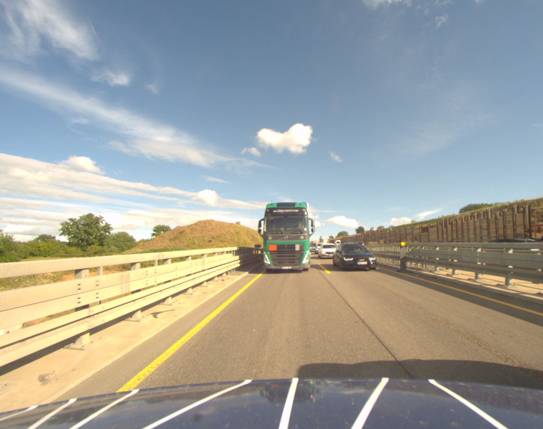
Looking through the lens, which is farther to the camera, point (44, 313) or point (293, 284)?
point (293, 284)

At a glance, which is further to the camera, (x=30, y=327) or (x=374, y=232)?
(x=374, y=232)

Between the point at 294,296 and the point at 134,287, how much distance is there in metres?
4.40

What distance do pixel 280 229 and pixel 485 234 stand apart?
28239 millimetres

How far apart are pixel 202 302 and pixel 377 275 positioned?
8377 millimetres

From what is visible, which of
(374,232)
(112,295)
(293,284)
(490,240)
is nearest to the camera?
(112,295)

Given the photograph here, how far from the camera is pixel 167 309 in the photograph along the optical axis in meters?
6.54

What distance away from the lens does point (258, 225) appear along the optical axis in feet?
45.7

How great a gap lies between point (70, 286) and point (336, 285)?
26.1 feet

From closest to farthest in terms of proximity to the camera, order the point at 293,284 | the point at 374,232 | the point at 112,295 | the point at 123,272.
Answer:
the point at 112,295 → the point at 123,272 → the point at 293,284 → the point at 374,232

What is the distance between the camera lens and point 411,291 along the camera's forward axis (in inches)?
310

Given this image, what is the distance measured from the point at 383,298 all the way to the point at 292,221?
26.6 feet

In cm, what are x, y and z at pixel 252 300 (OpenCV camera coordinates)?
(-52, 254, 765)

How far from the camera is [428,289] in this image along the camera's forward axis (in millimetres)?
8027

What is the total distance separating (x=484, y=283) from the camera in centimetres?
809

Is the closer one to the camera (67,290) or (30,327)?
(30,327)

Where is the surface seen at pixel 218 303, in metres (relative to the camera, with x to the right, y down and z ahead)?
(-1.45, 2.52, 7.43)

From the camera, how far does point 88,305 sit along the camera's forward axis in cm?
399

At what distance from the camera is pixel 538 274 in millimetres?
5898

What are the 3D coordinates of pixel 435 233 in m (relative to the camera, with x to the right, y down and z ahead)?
(26.36, 2.94, 40.08)

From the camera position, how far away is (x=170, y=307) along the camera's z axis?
6.69 m

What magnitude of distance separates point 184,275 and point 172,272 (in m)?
0.73

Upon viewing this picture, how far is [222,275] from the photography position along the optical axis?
35.1 ft
